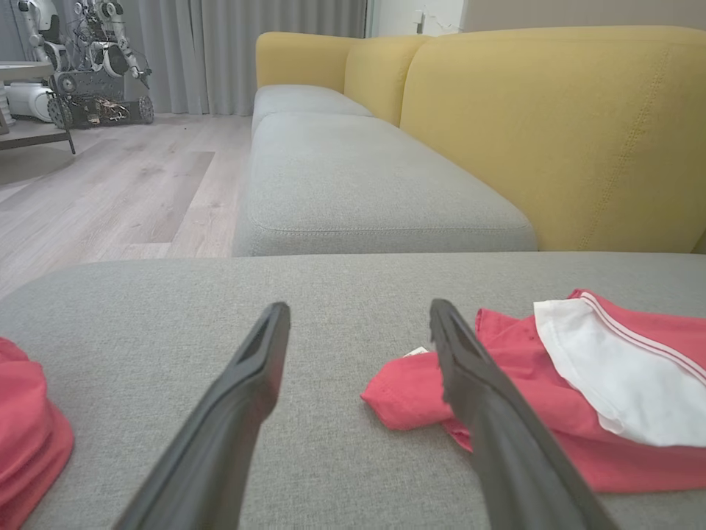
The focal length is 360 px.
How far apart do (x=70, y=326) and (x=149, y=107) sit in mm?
3203

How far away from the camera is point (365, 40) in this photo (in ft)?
7.294

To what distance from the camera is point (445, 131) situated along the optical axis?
1144 millimetres

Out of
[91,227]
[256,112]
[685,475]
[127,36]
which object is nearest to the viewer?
[685,475]

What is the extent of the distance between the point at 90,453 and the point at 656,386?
0.355 metres

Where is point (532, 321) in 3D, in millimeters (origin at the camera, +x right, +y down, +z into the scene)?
(149, 47, 293)

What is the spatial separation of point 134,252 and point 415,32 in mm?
1981

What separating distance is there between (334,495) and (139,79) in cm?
342.1

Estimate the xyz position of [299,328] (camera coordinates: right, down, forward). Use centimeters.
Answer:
(-4.5, 5.4, 30.1)

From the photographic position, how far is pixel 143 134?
2506mm

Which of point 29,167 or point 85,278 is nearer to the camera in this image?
point 85,278

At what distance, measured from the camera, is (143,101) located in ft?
9.177

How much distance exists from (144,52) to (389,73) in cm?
253.5

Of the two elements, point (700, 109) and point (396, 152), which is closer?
point (700, 109)

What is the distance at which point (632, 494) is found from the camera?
0.194 m

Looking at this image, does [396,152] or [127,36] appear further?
[127,36]

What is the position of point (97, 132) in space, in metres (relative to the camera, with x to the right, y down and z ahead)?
(-1.776, -0.925, 2.505)

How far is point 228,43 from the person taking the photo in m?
3.152

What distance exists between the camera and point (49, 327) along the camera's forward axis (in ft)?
0.970

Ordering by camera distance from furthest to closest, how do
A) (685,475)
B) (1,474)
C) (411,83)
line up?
(411,83), (685,475), (1,474)

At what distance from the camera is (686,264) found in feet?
1.608

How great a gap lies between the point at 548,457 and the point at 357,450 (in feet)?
0.567

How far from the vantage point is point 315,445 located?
0.210 m
